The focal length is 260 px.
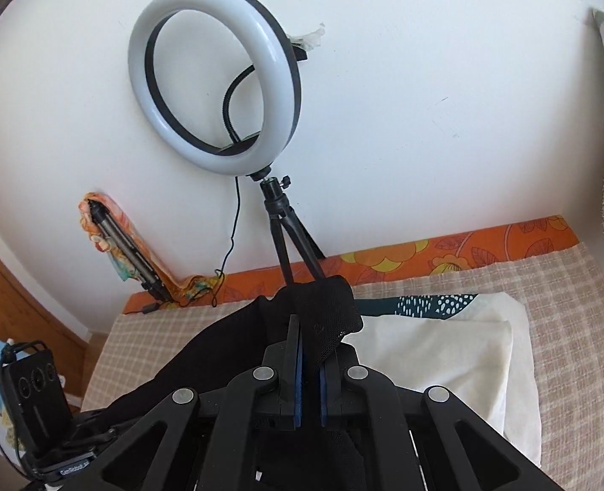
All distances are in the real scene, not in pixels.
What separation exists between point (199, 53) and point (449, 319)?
440mm

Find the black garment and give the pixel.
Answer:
[323, 307]

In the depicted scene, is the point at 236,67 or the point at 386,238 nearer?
the point at 236,67

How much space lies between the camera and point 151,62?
0.238 metres

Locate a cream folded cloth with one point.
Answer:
[454,349]

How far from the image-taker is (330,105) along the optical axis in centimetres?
29.6

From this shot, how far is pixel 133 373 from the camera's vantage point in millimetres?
468

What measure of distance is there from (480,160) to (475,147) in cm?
2.4

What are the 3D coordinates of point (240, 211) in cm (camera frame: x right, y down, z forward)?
(-10.6, -5.9, 43.9)

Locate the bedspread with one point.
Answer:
(577, 354)

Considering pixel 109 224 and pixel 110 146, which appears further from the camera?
pixel 109 224

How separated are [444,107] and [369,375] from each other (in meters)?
0.334

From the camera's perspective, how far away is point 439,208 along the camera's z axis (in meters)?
0.376

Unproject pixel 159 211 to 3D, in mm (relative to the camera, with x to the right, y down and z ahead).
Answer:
(-280, -69, 457)

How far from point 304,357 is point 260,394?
0.094ft

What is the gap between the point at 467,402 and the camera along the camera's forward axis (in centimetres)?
18.8

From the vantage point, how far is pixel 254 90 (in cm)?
28.2

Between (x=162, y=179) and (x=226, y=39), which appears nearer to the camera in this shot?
(x=226, y=39)

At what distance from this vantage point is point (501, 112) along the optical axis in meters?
0.245

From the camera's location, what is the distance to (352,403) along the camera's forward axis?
0.220 feet
